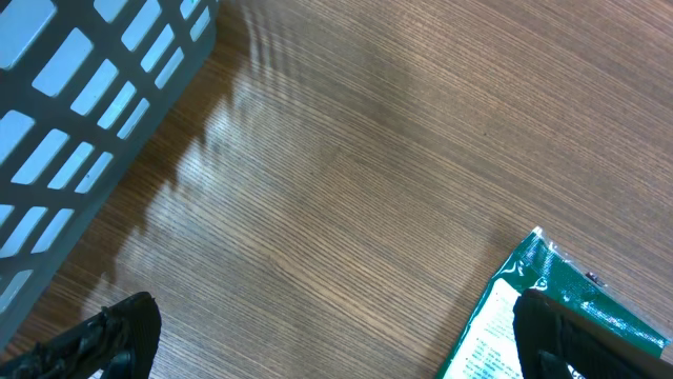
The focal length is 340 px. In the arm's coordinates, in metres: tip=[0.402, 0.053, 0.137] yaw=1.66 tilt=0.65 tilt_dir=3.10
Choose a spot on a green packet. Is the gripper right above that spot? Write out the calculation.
Green packet: at (541, 268)
Going straight down, the gripper lands at: (314, 276)
Gap right in the picture ≈ 0.165 m
Gap up in the picture ≈ 0.006 m
Picture right, in the arm's axes = (cos(yaw), sin(yaw)) = (cos(1.66), sin(1.66)) = (-0.089, 0.996)
Picture up, in the arm's axes = (-sin(yaw), cos(yaw)) = (-0.996, -0.089)
Move = gap right × picture right + gap up × picture up = 0.165 × (-0.089, 0.996) + 0.006 × (-0.996, -0.089) = (-0.021, 0.164) m
New position = tip + move = (0.402, 0.053) + (-0.021, 0.164) = (0.381, 0.217) m
Length of the move = √((-0.021)² + 0.164²) = 0.165 m
Lined up (within 0.02 m)? 0.165 ≥ 0.02, so no
